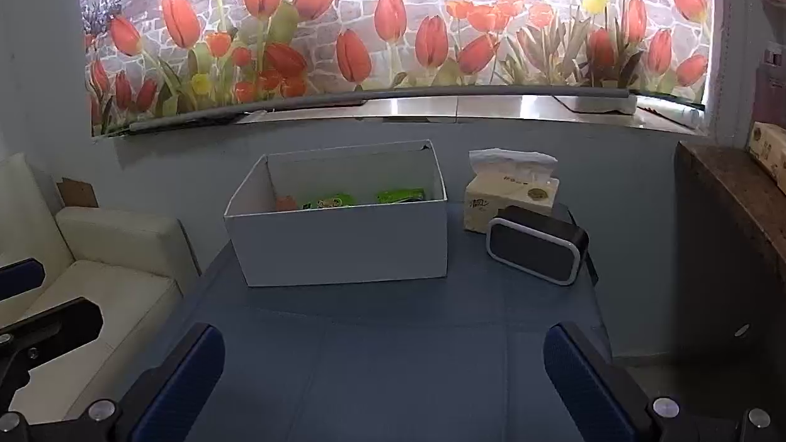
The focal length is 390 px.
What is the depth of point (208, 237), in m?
1.008
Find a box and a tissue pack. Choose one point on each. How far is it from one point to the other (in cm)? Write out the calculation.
Box: pixel (349, 249), depth ≈ 49.6 cm
Tissue pack: pixel (510, 199), depth ≈ 53.7 cm
Offset across the image ≈ 23.7 cm
Depth offset = 53.7 - 49.6 = 4.1 cm
Distance = √(offset across the image² + depth offset²) = √(23.7² + 4.1²) = 24.1 cm
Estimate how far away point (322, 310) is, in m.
0.485
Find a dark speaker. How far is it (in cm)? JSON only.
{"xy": [538, 249], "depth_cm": 47.6}
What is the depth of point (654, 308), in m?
0.808
